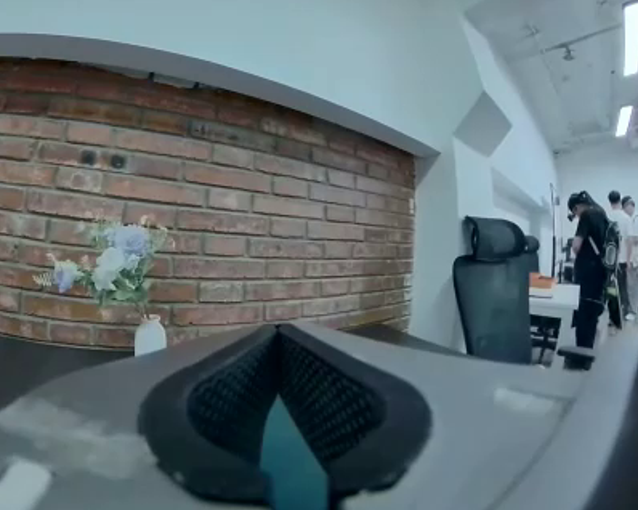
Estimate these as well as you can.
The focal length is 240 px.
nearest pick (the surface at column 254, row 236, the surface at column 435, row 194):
surface at column 254, row 236
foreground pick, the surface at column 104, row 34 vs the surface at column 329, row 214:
surface at column 104, row 34
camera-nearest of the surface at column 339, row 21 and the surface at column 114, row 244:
surface at column 114, row 244
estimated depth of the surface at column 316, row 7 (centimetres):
47.8
